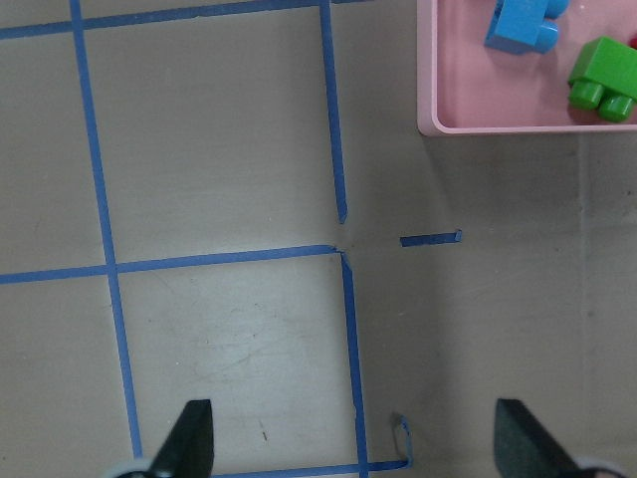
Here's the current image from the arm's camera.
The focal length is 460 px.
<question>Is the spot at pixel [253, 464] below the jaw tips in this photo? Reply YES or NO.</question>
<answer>YES.</answer>
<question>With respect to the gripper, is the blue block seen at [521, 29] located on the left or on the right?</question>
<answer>Horizontally, the blue block seen at [521, 29] is offset from the gripper to the right.</answer>
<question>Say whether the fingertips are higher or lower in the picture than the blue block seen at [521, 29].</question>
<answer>In the picture, the fingertips appear lower than the blue block seen at [521, 29].</answer>
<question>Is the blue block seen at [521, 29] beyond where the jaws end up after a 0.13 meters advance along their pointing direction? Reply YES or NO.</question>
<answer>YES.</answer>
